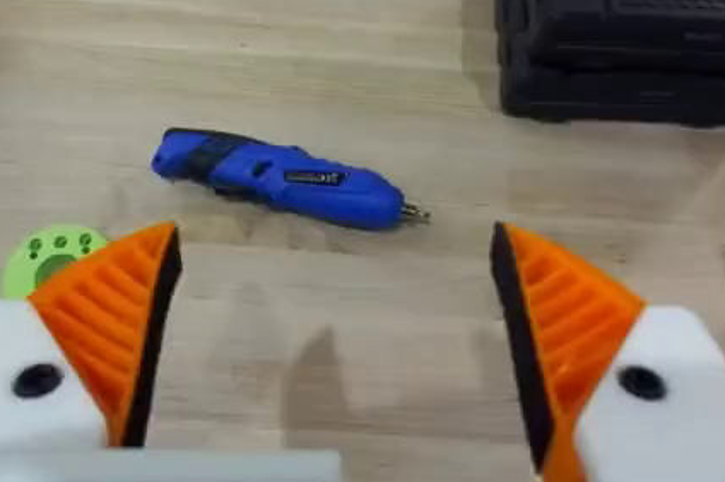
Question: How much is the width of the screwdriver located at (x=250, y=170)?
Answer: 5.0 centimetres

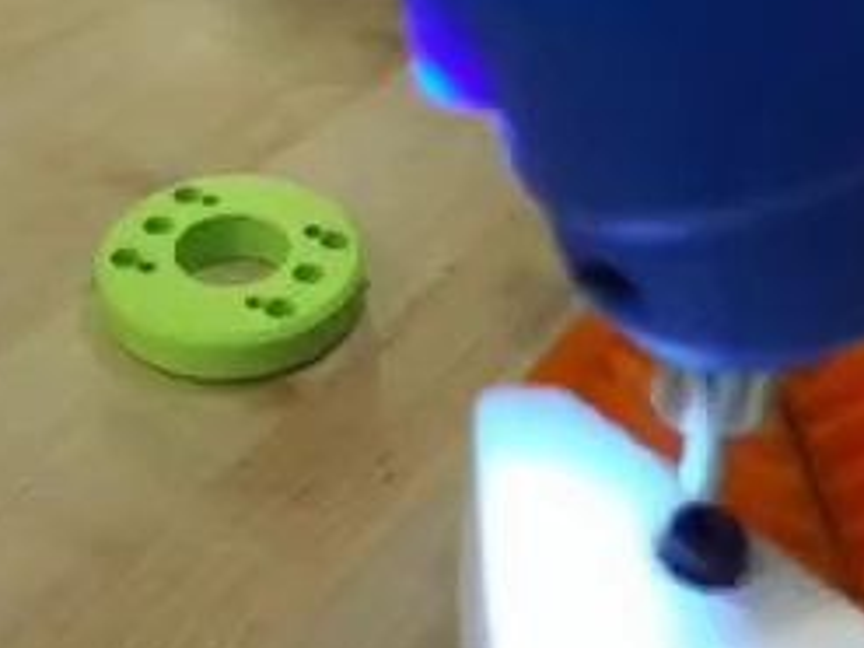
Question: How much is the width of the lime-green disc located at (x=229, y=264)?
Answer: 8.6 centimetres

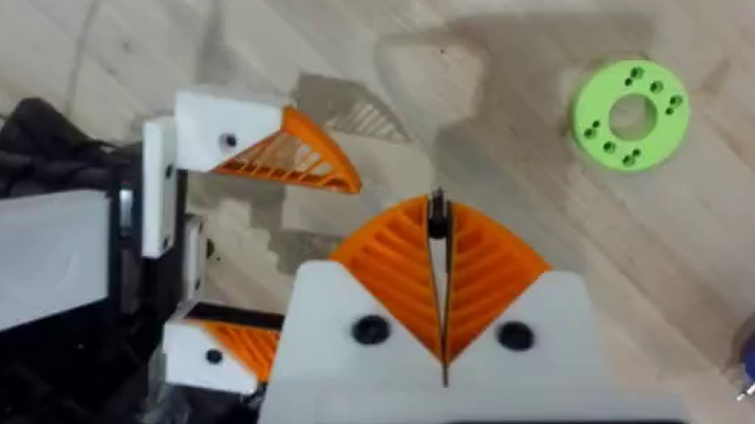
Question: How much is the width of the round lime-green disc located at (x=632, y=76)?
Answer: 8.6 centimetres

